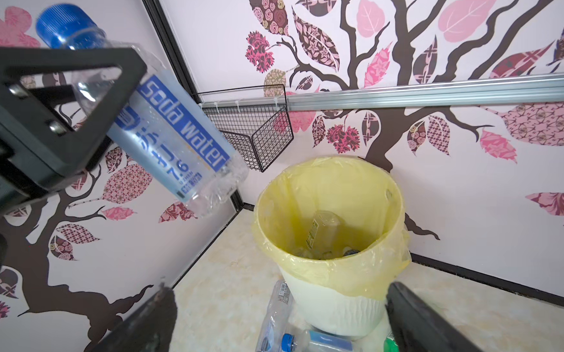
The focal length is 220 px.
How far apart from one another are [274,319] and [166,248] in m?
0.440

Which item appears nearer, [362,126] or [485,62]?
[485,62]

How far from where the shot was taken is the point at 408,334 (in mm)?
83

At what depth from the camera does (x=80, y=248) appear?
0.546 m

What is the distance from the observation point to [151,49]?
607 millimetres

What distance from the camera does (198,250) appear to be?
0.838 meters

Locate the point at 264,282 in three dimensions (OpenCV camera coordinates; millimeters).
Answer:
(-50, 288, 636)

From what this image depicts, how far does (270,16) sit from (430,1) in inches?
11.56

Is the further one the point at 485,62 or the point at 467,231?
the point at 467,231

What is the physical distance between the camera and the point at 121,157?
0.589 metres

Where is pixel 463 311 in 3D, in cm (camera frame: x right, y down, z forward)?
(38.9, 27.1, 47.7)

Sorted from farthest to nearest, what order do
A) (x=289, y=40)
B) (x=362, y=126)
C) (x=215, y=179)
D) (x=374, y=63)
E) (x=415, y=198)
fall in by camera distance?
(x=415, y=198)
(x=362, y=126)
(x=289, y=40)
(x=374, y=63)
(x=215, y=179)

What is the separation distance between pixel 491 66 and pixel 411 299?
433 millimetres

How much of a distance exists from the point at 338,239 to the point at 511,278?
15.56 inches

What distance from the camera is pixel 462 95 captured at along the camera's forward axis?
35.1 centimetres

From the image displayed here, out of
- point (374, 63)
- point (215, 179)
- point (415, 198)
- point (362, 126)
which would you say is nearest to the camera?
point (215, 179)

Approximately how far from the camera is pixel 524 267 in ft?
1.615

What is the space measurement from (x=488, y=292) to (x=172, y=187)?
67.4cm

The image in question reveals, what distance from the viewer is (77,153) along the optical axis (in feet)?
0.385

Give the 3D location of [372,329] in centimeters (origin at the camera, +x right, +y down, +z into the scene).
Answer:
(19.7, 31.2, 48.3)

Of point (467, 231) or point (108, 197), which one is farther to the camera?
point (108, 197)

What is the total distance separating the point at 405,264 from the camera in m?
0.381

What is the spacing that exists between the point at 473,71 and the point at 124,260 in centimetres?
90.4
